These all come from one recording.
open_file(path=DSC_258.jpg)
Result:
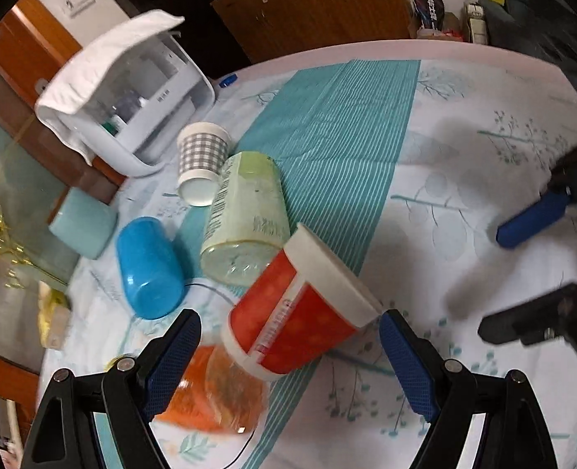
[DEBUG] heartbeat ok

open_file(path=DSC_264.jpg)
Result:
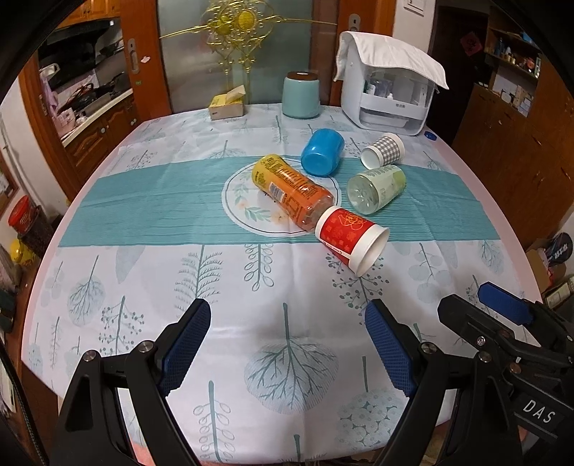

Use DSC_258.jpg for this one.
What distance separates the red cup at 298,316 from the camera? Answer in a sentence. Looking through the camera, the red cup at 298,316 is about 11.2cm away.
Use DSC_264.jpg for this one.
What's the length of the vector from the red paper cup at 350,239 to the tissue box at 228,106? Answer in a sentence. The segment joining the red paper cup at 350,239 and the tissue box at 228,106 has a length of 55.3cm.
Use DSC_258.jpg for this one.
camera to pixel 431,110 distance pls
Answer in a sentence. The depth of pixel 431,110 is 22.2cm.
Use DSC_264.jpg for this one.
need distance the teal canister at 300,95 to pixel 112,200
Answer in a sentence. The vector from the teal canister at 300,95 to pixel 112,200 has a length of 54.1cm.
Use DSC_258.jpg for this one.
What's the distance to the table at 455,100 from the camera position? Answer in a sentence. The table at 455,100 lies at roughly 21.4cm from the camera.
